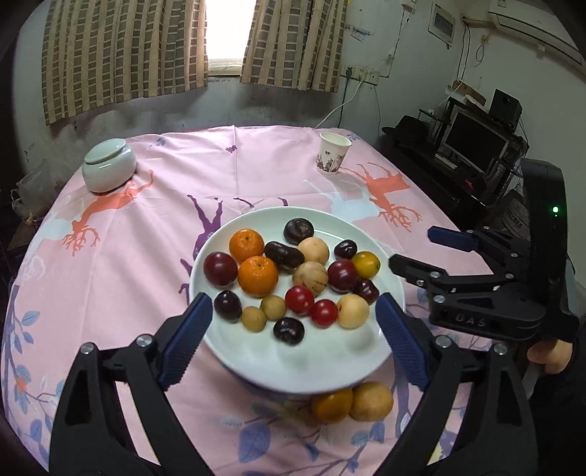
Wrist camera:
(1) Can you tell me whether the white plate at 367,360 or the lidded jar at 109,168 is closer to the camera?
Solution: The white plate is closest.
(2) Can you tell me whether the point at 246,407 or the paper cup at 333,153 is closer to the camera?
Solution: The point at 246,407 is closest.
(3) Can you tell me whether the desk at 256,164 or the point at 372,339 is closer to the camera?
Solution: The point at 372,339 is closest.
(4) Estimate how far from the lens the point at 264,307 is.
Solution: Close to 23.0 centimetres.
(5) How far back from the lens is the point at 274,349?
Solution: Looks like 21.7 centimetres.
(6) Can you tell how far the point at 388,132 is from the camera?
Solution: It's about 115.7 centimetres away.
